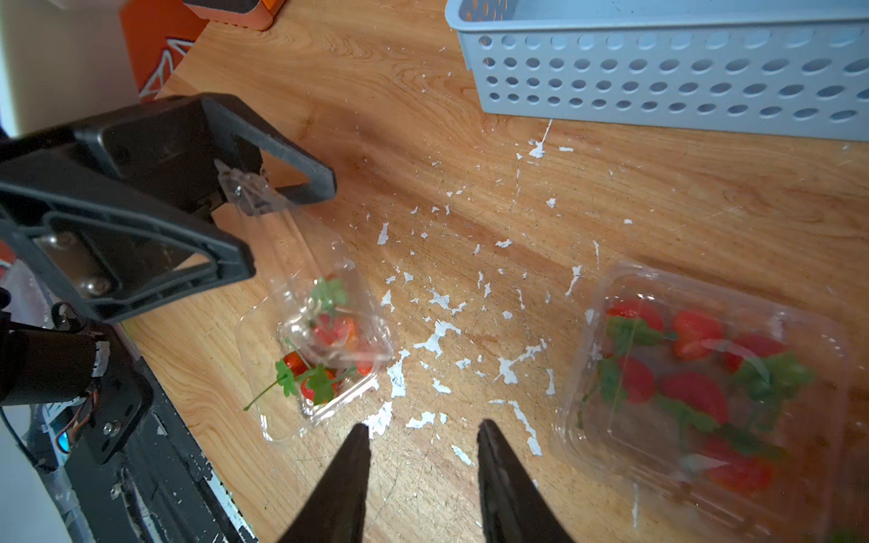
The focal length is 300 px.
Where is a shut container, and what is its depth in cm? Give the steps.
Location: (696, 399)
Opposite edges: (679, 517), (743, 293)
Size in pixels = √((743 - 679)² + (517 - 293)²) = 233 px
True size ≈ 12.1 cm
Distance from the camera = focal length · true size / size in pixels = 300 · 12.1 / 233 = 15.6 cm
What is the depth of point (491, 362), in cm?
20.8
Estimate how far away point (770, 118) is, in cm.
18.7
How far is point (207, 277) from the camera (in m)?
0.129
